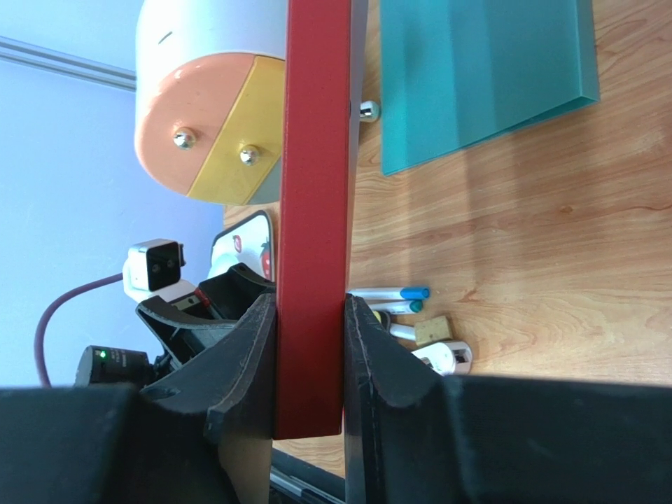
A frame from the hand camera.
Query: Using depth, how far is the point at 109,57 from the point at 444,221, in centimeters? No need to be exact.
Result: 79 centimeters
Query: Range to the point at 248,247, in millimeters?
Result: 798 millimeters
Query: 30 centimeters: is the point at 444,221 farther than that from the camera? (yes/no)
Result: yes
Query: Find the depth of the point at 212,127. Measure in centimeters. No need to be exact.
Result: 46 centimeters
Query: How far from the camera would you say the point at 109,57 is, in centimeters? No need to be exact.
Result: 87 centimeters
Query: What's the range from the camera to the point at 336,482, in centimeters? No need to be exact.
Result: 56 centimeters
